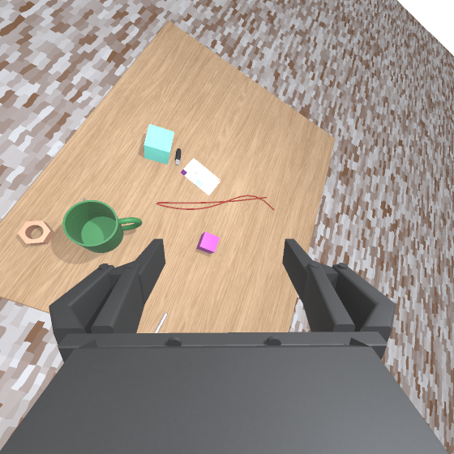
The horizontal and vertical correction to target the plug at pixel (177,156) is 108 millimeters to the left and 45 millimeters up.
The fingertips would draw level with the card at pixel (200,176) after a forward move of 388 millimeters.
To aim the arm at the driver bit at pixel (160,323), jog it 124 millimeters to the left and 251 millimeters down.
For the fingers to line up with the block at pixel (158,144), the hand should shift 137 millimeters to the left.
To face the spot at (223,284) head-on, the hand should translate 3 millimeters to the left and 222 millimeters down.
